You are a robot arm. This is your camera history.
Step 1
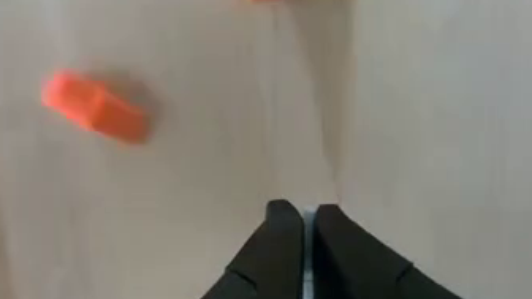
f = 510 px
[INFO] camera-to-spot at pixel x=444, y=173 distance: 14 cm
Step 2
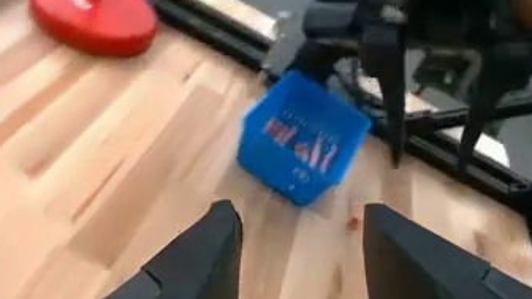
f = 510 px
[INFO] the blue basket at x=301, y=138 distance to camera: 62 cm
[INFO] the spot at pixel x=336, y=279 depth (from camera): 48 cm
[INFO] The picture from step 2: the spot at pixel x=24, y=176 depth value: 41 cm
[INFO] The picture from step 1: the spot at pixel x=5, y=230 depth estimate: 13 cm
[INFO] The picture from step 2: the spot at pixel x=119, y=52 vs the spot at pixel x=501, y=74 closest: The spot at pixel x=501, y=74
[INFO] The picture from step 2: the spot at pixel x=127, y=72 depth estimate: 57 cm
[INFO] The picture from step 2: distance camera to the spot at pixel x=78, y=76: 53 cm
